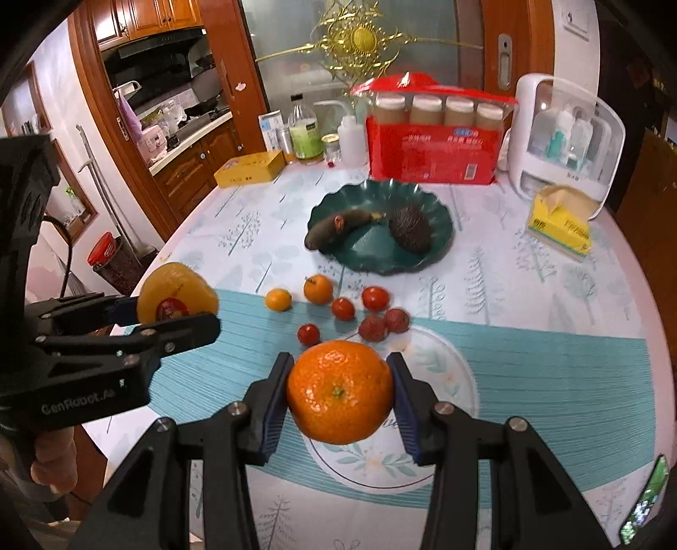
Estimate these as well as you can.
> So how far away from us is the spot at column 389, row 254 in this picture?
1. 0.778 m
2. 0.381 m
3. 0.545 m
2
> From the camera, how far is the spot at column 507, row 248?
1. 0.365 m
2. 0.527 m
1
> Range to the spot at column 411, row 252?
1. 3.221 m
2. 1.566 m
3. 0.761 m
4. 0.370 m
4
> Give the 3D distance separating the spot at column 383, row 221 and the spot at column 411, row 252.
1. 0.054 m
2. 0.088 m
2
